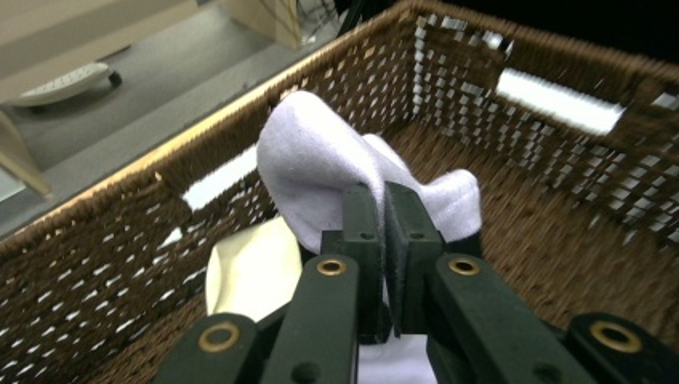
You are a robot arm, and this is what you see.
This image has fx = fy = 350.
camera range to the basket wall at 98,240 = 0.20 m
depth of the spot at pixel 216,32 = 1.83 m
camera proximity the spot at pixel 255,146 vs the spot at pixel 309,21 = the spot at pixel 255,146
